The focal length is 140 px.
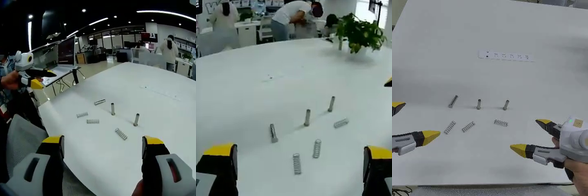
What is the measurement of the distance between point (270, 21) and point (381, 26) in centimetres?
465.8

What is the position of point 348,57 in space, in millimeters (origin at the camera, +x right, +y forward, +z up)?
(410, 929, 300)

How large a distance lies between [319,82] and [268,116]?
0.298 metres

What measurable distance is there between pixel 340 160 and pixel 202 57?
1.098m

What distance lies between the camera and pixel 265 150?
32.2cm

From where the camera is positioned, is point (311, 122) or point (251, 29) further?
point (251, 29)

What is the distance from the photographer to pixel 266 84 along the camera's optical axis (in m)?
0.574

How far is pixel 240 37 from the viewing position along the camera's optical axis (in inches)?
101.52

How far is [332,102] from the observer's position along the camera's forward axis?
428 mm

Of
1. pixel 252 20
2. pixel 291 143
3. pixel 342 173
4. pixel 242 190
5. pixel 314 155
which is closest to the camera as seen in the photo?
pixel 242 190

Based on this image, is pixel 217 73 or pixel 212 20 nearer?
pixel 217 73

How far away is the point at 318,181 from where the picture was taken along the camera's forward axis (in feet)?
0.847

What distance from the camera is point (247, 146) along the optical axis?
326 mm

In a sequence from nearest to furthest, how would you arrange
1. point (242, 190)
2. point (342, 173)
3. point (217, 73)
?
point (242, 190) < point (342, 173) < point (217, 73)

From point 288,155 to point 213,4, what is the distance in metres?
6.040

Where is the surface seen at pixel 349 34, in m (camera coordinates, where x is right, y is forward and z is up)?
(0.366, 0.769, 0.415)

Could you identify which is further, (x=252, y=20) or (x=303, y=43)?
(x=252, y=20)

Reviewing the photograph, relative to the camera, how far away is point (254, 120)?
1.323 ft

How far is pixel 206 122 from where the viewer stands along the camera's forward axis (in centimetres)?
37.3

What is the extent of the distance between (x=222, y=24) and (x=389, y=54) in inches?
102.14

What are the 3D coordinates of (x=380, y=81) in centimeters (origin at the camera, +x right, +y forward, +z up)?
(48.6, 64.7, 8.5)

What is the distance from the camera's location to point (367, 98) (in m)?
0.513

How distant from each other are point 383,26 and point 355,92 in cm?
580.8
